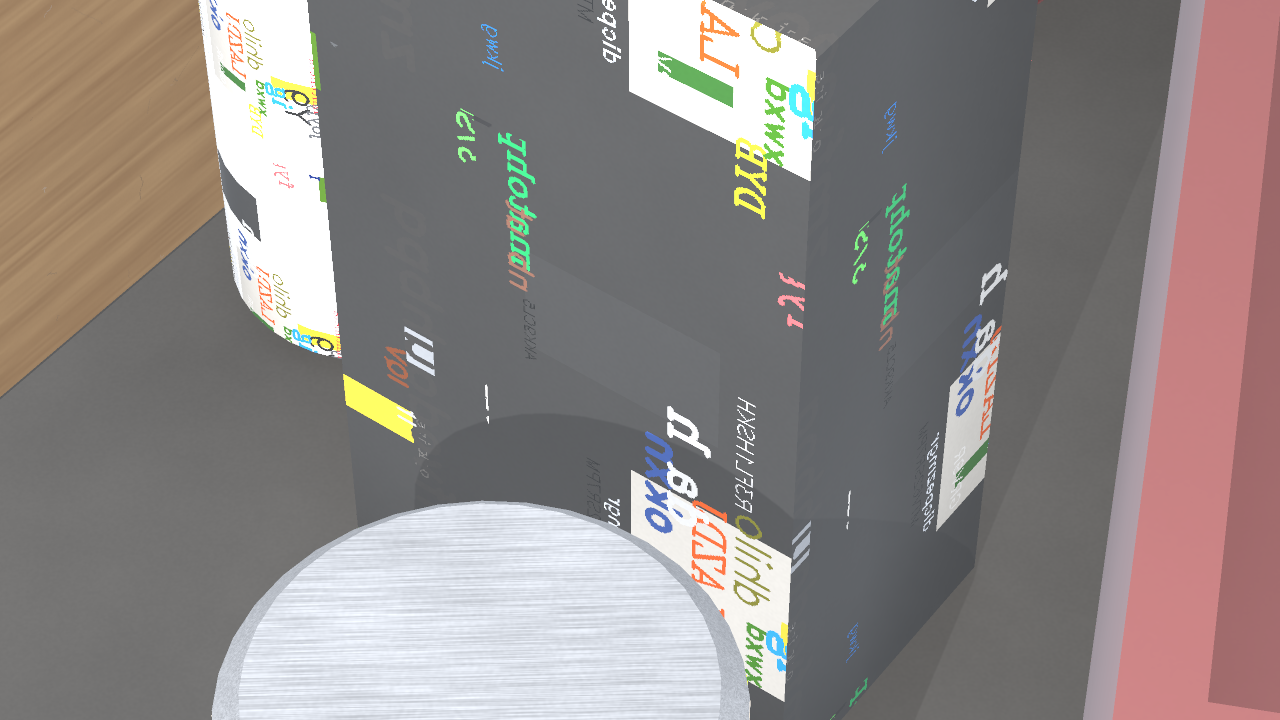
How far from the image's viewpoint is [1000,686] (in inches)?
23.35

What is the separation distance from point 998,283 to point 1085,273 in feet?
0.375

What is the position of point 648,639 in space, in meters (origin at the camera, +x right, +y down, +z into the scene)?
(0.001, 0.039, 0.460)

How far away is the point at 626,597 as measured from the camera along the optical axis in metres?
0.466

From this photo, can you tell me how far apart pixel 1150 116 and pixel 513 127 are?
228mm

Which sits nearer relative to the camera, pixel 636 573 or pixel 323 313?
pixel 636 573

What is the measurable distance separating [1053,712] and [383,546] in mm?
164

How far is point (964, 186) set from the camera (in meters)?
0.521

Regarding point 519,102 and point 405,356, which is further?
point 405,356

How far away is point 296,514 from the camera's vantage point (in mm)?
621

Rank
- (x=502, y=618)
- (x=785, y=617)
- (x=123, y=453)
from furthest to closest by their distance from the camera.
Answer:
(x=123, y=453) → (x=785, y=617) → (x=502, y=618)

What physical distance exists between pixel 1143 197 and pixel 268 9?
0.197m

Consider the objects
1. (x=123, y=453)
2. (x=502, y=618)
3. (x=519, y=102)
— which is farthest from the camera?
(x=123, y=453)

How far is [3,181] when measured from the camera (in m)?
1.199

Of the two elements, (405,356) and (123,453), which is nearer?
(405,356)

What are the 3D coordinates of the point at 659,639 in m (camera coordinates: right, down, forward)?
(0.003, 0.039, 0.460)

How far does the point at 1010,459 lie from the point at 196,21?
684 mm

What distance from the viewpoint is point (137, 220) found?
128.1 centimetres

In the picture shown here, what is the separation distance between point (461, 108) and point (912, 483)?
10.7cm

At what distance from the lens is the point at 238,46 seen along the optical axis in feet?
1.943

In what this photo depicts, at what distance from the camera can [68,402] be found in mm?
641

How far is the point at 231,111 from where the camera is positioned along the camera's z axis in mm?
609

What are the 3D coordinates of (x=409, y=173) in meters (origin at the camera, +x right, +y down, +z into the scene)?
(-0.037, -0.030, 0.532)
